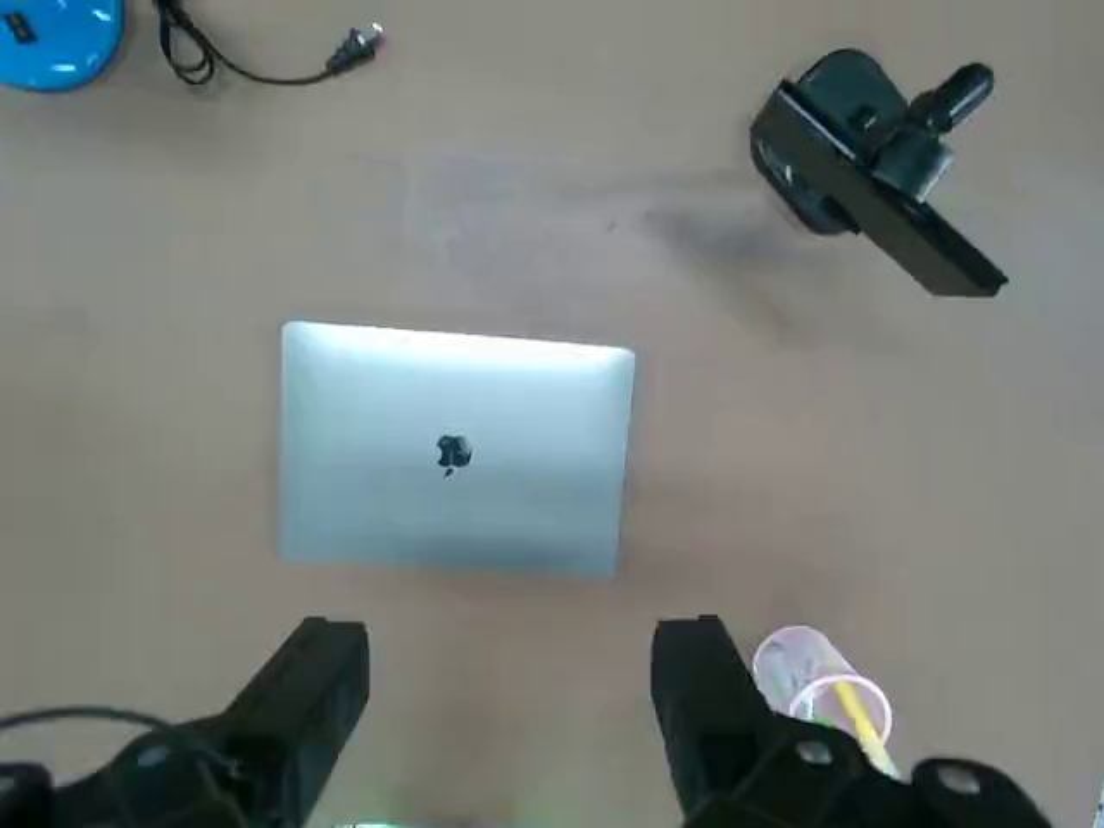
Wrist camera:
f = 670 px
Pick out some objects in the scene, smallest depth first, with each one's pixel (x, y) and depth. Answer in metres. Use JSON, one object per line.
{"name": "black clamp", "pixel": [840, 144], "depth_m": 0.332}
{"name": "silver laptop", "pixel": [399, 445], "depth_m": 0.588}
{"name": "clear plastic cup", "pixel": [796, 670], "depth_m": 0.597}

